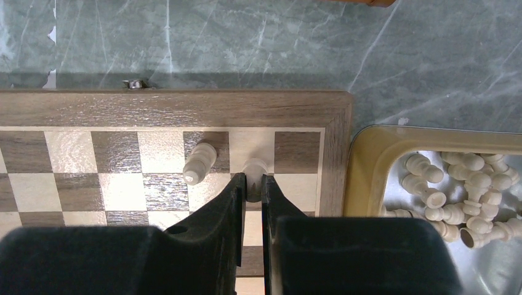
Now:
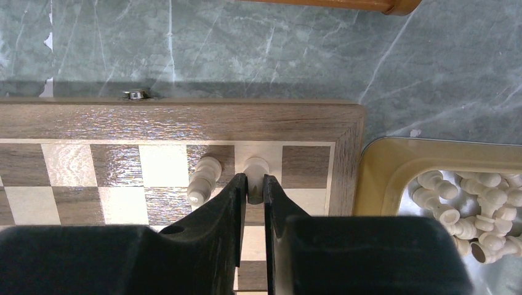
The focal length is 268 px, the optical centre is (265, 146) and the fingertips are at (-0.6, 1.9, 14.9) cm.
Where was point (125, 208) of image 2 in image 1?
[124, 194]
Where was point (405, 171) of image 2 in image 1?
[390, 153]
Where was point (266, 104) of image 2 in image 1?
[258, 92]
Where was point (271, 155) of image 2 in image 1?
[264, 141]
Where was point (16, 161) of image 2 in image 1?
[20, 148]
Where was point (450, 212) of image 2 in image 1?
[437, 194]
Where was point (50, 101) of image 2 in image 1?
[53, 90]
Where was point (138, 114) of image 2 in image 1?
[137, 101]
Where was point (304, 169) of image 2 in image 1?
[295, 155]
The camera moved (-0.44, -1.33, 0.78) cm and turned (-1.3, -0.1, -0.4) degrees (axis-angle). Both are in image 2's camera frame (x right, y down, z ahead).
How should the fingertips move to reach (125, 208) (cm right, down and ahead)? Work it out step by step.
In image 1: (124, 194)
Lens distortion: small
Corrected for the turn = (124, 194) rotated by (1.3, 0.1, 0.4) degrees = (125, 187)
Parallax in y = 187 − 208 = -21 px
Pixels from centre = 187 − 146 = 41 px
Depth = (focal length × move down − pixels from centre × move ahead) / parallax = (268 × (-1.33) − 41 × 0.78) / (-21) = (-356.44 − 31.98) / (-21) = -388.42 / (-21) = 18.5 cm
Right of the camera = (x − centre x) × depth / focal length = (125 − 265) × 18.5 / 268 = -9.7 cm
Down from the camera = (y − centre y) × depth / focal length = (208 − 146) × 18.5 / 268 = 4.3 cm
Offset = (right, down, depth) − fingertips = (-9.7, 4.3, 18.5) − (-0.6, 1.9, 14.9) = (-9.1, 2.4, 3.6) cm
Between the fingers? no
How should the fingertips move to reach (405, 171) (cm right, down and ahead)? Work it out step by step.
In image 1: (390, 153)
Lens distortion: small
Corrected for the turn = (390, 153) rotated by (1.3, 0.1, 0.4) degrees = (390, 148)
Parallax in y = 148 − 171 = -23 px
Pixels from centre = 148 − 146 = 2 px
Depth = (focal length × move down − pixels from centre × move ahead) / parallax = (268 × (-1.33) − 2 × 0.78) / (-23) = (-356.44 − 1.56) / (-23) = -358 / (-23) = 15.6 cm
Right of the camera = (x − centre x) × depth / focal length = (405 − 265) × 15.6 / 268 = 8.1 cm
Down from the camera = (y − centre y) × depth / focal length = (171 − 146) × 15.6 / 268 = 1.5 cm
Offset = (right, down, depth) − fingertips = (8.1, 1.5, 15.6) − (-0.6, 1.9, 14.9) = (8.7, -0.4, 0.7) cm
Between the fingers? no
